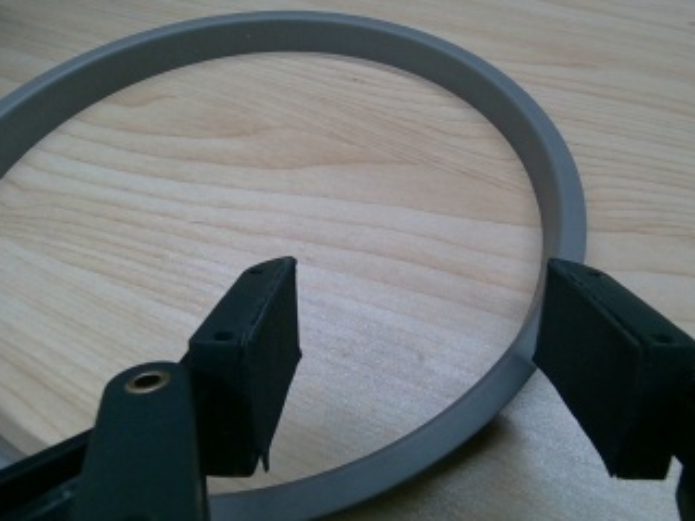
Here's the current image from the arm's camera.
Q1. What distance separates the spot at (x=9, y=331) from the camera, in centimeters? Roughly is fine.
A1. 14 centimeters.

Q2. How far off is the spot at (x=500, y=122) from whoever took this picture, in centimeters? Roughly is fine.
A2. 18 centimeters.

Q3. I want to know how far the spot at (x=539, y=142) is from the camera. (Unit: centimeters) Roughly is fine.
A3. 16 centimeters.

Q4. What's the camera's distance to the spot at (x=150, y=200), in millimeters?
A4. 167 millimeters.

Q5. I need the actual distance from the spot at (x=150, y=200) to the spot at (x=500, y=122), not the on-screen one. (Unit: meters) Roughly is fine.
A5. 0.13 meters.

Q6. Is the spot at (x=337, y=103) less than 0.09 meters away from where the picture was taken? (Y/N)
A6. N.

